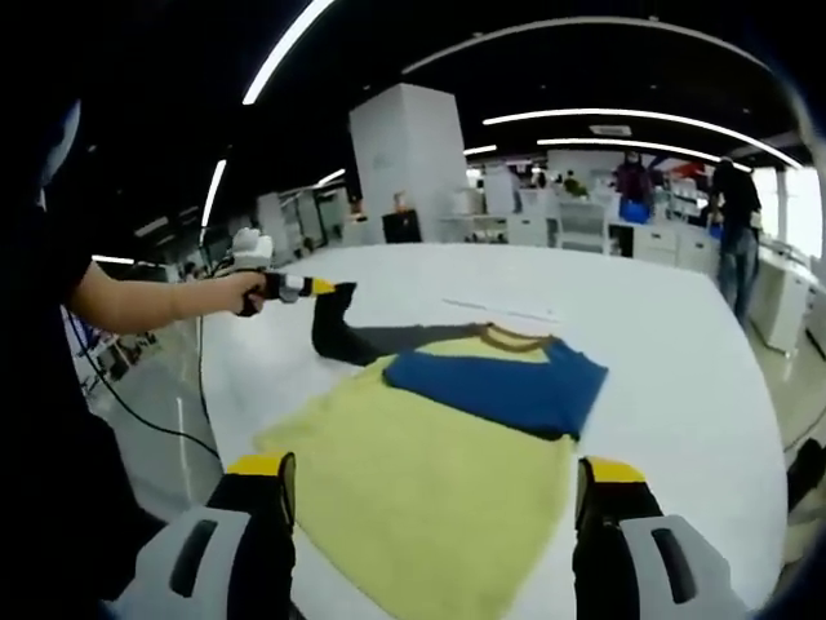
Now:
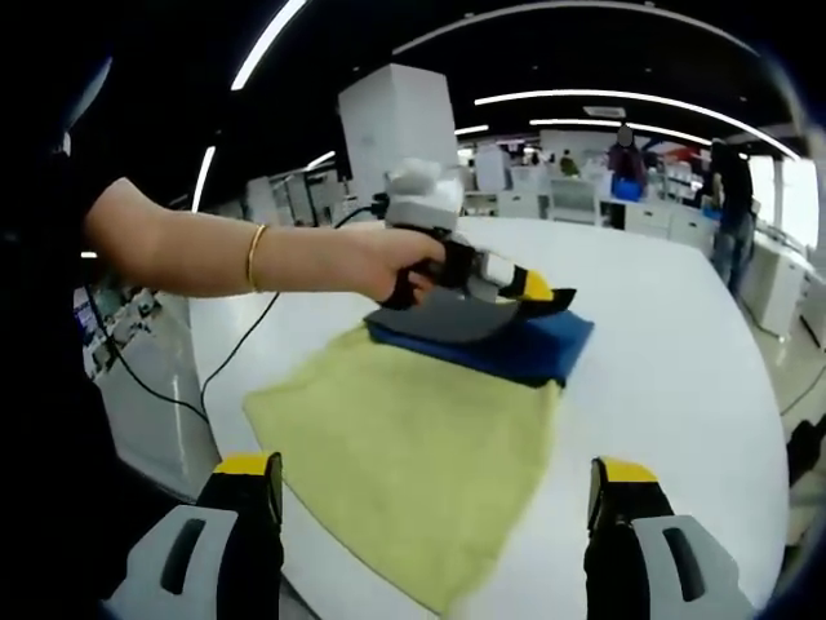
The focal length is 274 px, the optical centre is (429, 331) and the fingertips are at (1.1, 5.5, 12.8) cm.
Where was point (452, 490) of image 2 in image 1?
[466, 537]
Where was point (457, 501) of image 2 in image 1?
[471, 549]
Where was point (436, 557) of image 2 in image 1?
[449, 600]
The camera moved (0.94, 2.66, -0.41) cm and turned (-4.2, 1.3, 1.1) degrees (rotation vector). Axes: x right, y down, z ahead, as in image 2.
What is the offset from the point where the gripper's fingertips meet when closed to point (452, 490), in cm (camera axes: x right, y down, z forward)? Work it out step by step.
In image 1: (466, 537)
Lens distortion: too large to triangulate
Depth by eye ≈ 19.3 cm
Right of the camera ≈ 1.9 cm
Down from the camera ≈ 12.7 cm
Offset = (right, down, depth) − fingertips = (1.9, 12.7, 19.3) − (1.1, 5.5, 12.8) = (0.8, 7.2, 6.5) cm
Would closing now pinch that exact spot? no
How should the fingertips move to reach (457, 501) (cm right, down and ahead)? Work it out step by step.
In image 1: (471, 549)
Lens distortion: too large to triangulate
Depth by eye ≈ 18.3 cm
Right of the camera ≈ 2.2 cm
Down from the camera ≈ 13.3 cm
Offset = (right, down, depth) − fingertips = (2.2, 13.3, 18.3) − (1.1, 5.5, 12.8) = (1.1, 7.8, 5.5) cm
Would closing now pinch that exact spot? no
